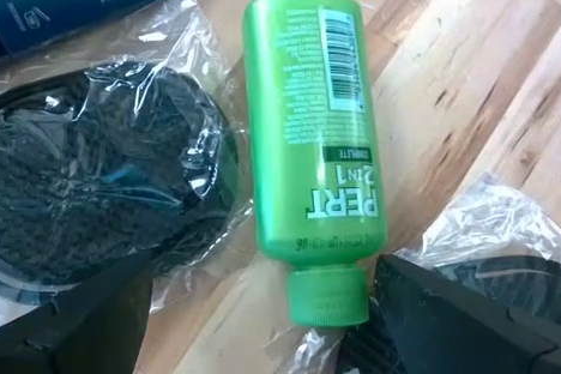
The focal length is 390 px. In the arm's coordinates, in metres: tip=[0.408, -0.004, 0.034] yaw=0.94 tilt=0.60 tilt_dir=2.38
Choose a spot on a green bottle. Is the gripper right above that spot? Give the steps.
Green bottle: pixel (323, 223)
Spot straight below the gripper: (255, 280)
Error right in the image ≈ 0.015 m
Error up in the image ≈ 0.013 m
Image right, in the arm's axes = (cos(yaw), sin(yaw)) = (cos(0.94), sin(0.94)) = (0.590, 0.808)
Image up, in the arm's axes = (-sin(yaw), cos(yaw)) = (-0.808, 0.590)
Move = error right * image right + error up * image up = 0.015 * (0.590, 0.808) + 0.013 * (-0.808, 0.590) = (-0.002, 0.020) m
Target = tip + move = (0.408, -0.004) + (-0.002, 0.020) = (0.406, 0.016) m
Length of the move = sqrt((-0.002)^2 + 0.020^2) = 0.02010 m
Lined up (within 0.02 m)? 0.02010 >= 0.02, so no
